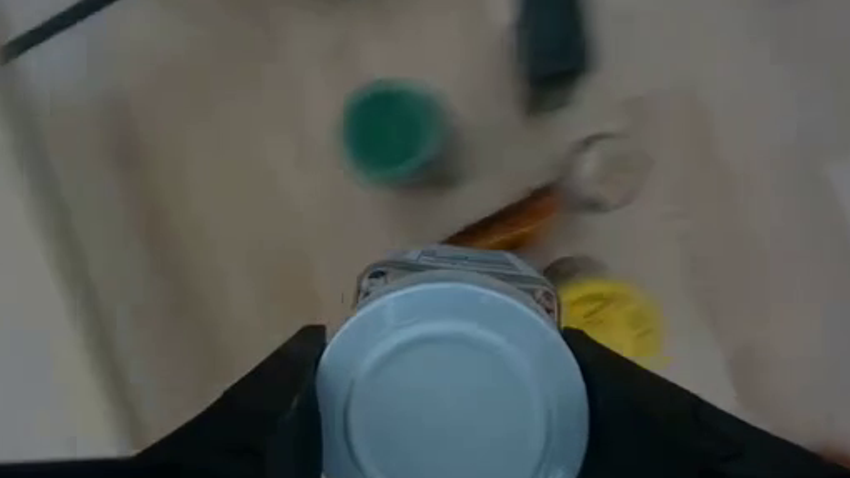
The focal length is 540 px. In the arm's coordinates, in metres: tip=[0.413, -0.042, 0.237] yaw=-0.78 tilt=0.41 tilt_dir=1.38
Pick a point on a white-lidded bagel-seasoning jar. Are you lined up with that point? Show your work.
White-lidded bagel-seasoning jar: pixel (452, 415)
Spot straight below the gripper: (450, 355)
Gap right in the image ≈ 0.004 m
Gap up in the image ≈ -0.005 m
Image right, in the arm's axes = (cos(yaw), sin(yaw)) = (cos(-0.78), sin(-0.78)) = (0.711, -0.703)
Image up, in the arm's axes = (-sin(yaw), cos(yaw)) = (0.703, 0.711)
Move = gap right × image right + gap up × image up = 0.004 × (0.711, -0.703) + (-0.005) × (0.703, 0.711) = (-0.001, -0.006) m
New position = tip + move = (0.413, -0.042) + (-0.001, -0.006) = (0.412, -0.048) m
Length of the move = √((-0.001)² + (-0.006)²) = 0.006 m
Lined up (within 0.02 m)? 0.006 < 0.02, so yes
